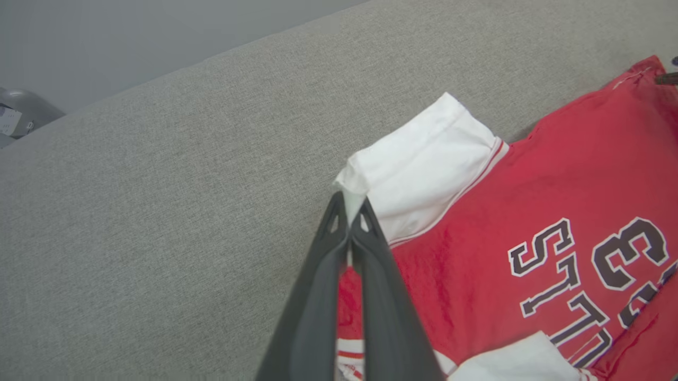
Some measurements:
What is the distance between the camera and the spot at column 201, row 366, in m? 0.177
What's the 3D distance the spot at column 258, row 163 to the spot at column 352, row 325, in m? 0.148
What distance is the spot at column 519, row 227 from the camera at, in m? 0.212
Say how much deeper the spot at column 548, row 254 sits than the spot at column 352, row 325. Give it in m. 0.031
